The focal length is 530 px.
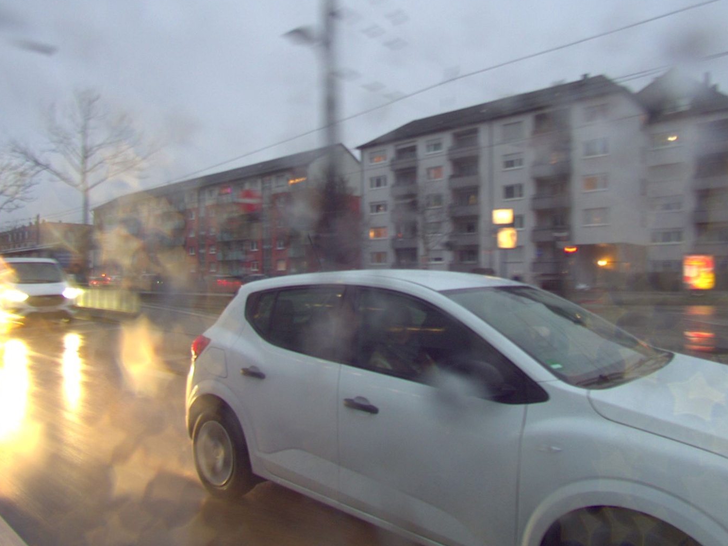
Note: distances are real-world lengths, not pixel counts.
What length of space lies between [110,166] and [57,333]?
311 inches

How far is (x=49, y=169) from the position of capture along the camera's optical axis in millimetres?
19820

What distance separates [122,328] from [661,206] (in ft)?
146

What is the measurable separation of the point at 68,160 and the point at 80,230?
264 centimetres

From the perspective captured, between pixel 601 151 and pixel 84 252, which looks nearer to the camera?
pixel 84 252

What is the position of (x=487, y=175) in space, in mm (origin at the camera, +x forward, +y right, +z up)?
(47809, 11129, 8580)

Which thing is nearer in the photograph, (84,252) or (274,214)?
(274,214)

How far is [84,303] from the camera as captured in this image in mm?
19501

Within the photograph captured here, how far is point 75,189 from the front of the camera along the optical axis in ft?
67.8

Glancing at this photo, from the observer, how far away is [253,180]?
71018 millimetres

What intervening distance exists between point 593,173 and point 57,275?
38184 millimetres

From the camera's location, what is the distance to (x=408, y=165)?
5293 centimetres

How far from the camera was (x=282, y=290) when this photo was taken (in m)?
3.42

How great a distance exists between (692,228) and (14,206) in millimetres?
48325

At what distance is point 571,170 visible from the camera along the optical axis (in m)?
42.6

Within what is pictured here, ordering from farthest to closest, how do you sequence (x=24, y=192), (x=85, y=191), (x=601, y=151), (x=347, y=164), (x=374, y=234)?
(x=347, y=164), (x=374, y=234), (x=601, y=151), (x=24, y=192), (x=85, y=191)

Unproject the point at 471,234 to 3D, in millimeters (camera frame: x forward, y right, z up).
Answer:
(50491, 10214, 3547)

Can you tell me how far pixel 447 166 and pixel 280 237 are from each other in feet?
131

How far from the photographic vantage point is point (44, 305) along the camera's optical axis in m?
15.6

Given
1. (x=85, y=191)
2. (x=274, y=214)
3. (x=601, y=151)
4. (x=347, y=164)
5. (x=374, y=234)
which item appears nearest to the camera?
(x=274, y=214)

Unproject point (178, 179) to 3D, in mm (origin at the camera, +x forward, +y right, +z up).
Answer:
(12436, -4351, 2127)

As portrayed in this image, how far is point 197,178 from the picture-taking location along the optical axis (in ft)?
40.9
